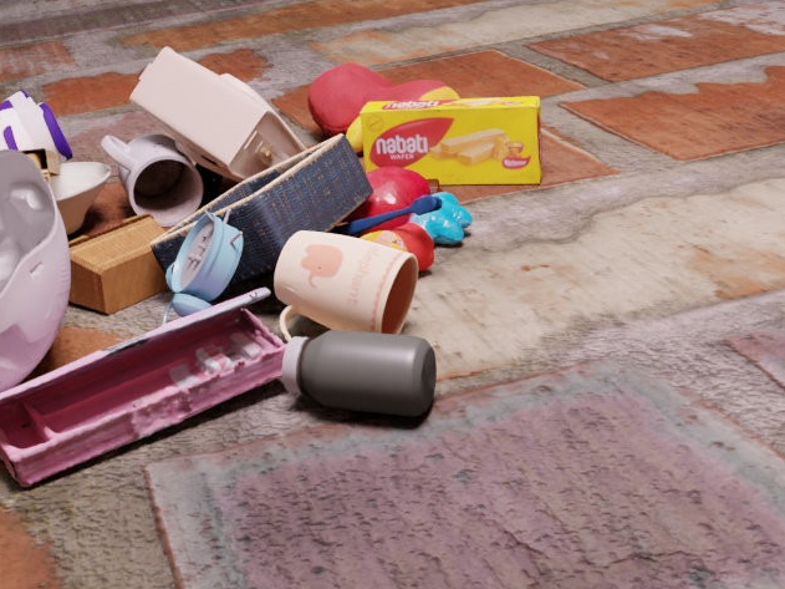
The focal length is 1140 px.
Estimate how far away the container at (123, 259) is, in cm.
111.0
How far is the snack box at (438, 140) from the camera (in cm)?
129.8
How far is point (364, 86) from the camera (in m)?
1.413
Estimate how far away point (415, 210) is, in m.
1.135
